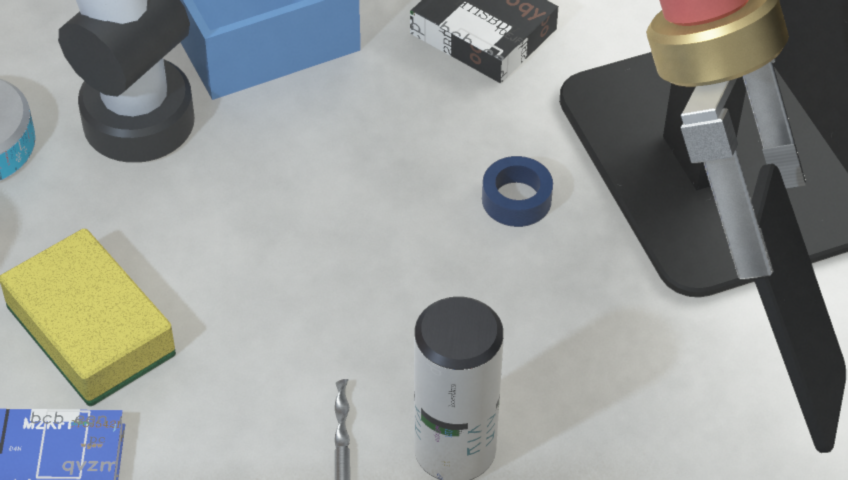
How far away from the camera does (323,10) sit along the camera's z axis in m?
1.407

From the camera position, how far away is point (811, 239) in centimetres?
133.2

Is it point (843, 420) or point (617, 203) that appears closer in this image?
point (843, 420)

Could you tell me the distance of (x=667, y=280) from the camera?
1312mm

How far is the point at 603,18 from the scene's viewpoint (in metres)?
1.481

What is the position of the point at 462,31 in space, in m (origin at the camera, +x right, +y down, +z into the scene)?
(0.029, -0.156, 1.434)

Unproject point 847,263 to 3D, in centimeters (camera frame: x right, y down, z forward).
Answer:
(29.5, 1.6, 133.2)

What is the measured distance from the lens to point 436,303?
1.141m

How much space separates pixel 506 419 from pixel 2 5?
539mm

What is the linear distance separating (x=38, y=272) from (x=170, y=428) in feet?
0.464

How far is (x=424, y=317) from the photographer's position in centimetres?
113.4

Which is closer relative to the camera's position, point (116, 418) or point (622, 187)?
point (116, 418)

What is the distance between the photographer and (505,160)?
1364 mm

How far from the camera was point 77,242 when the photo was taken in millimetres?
1295

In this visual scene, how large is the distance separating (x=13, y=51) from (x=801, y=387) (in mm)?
696

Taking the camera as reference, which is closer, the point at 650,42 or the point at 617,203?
the point at 650,42

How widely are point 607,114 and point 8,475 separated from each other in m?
0.505
